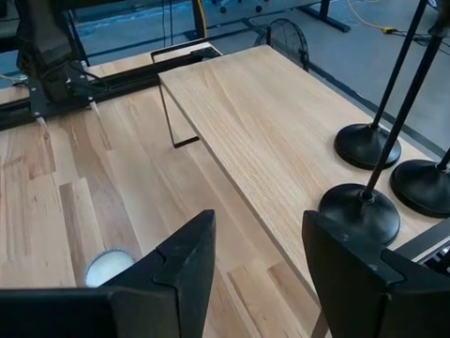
Input: Lateral offset direction of the black candle stick holder located at [430, 188] relative to the TCP: left or right?
Output: right
Input: How far in the gripper's pointing direction does the black candle stick holder located at [430, 188] lie beyond the fingertips (centimeters)? Just the number.
Output: 15.9
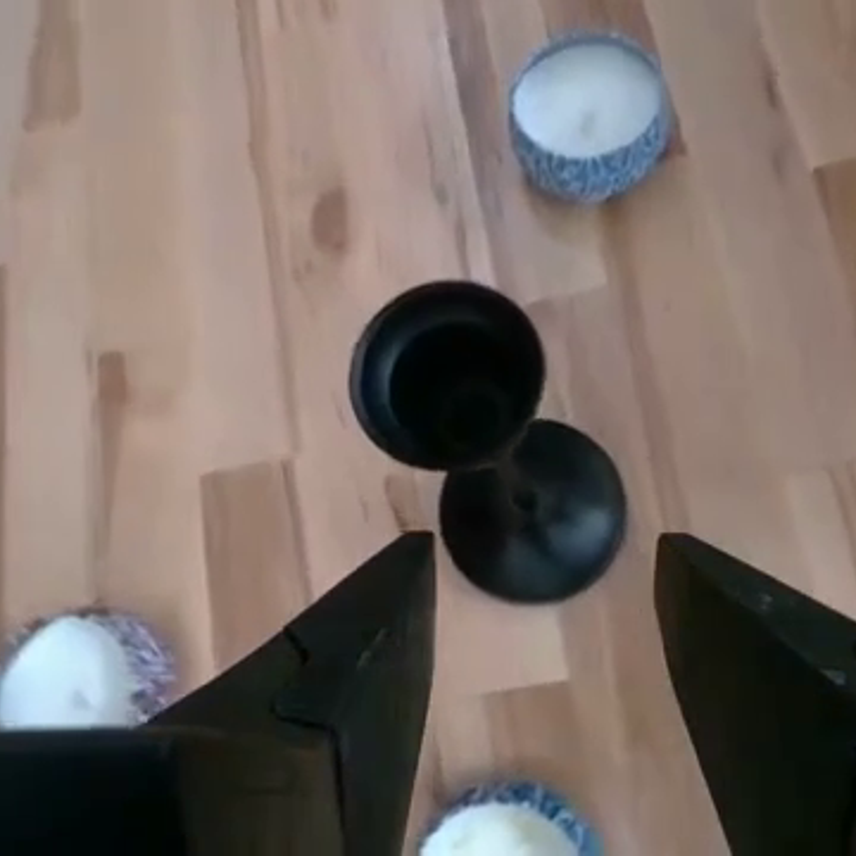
Input: Lateral offset direction of the small blue-and-white patterned candle cup located at [590, 105] relative to the TCP: left or right?
Output: right
Input: How far in the gripper's pointing direction does the small blue-and-white patterned candle cup located at [590, 105] lie beyond the fingertips (centimeters)? Just the number.
Output: 23.1
